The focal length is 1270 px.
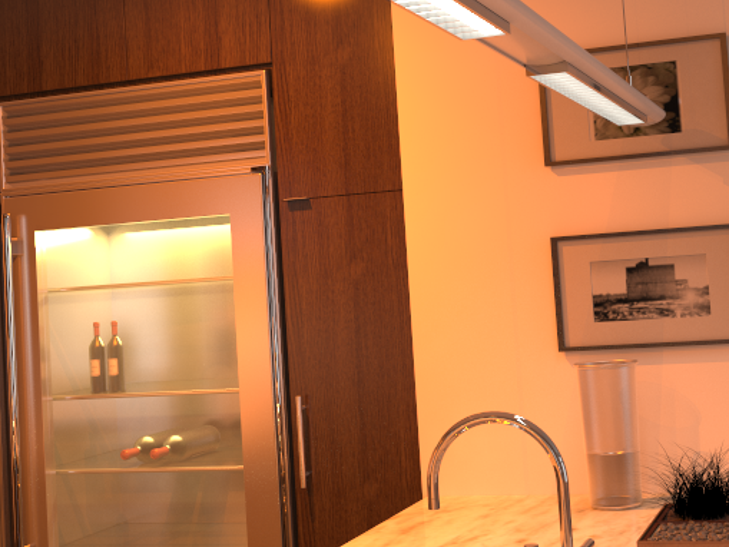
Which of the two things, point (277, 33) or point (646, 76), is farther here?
point (277, 33)

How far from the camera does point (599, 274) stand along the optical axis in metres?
3.27

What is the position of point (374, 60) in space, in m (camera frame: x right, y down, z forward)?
(0.03, -0.60, 3.54)

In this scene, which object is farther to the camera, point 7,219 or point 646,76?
point 7,219

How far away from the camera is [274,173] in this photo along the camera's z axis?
371 centimetres

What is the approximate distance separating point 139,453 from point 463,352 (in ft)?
3.46

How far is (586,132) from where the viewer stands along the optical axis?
3.27 metres

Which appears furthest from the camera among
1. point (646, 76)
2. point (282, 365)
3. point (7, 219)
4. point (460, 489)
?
point (7, 219)

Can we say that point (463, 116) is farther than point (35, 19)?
No

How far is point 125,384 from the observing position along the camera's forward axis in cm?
384

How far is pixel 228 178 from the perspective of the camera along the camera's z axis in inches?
145

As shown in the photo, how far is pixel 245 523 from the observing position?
371 centimetres

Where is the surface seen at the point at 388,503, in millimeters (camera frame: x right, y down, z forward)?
(69, 629, 3544)

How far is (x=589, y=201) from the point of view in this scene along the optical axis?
10.8 ft

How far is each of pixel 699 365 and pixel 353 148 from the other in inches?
44.2

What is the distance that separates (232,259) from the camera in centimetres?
368

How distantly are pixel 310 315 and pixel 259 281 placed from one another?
18 centimetres

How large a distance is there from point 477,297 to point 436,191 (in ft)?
1.01

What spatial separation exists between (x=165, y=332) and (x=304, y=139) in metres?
0.71

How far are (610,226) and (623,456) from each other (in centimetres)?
60

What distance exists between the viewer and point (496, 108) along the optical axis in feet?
11.1

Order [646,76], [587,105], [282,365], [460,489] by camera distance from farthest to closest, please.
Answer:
1. [282,365]
2. [460,489]
3. [646,76]
4. [587,105]

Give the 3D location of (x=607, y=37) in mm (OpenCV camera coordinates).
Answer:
(637, -616, 3263)
